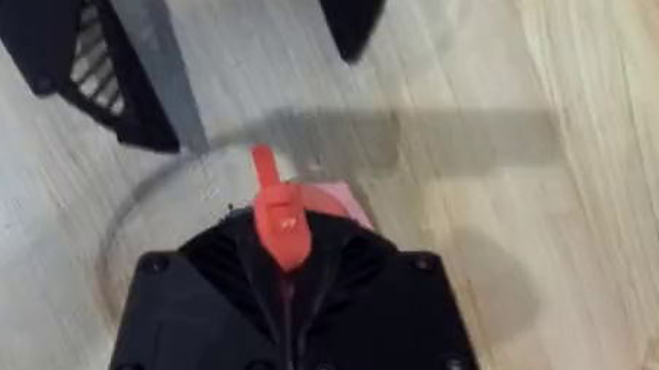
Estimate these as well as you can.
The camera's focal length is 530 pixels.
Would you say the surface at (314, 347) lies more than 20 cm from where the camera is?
no

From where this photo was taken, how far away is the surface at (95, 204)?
Estimated at 29.0 cm.

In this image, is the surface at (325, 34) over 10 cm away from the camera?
yes

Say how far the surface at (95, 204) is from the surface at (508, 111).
My estimate is 23.3 cm.

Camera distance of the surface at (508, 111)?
Somewhere near 29.6 cm.

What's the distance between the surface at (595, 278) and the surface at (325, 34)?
roughly 20.1 cm

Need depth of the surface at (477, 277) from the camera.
Somewhere near 30.5 cm.

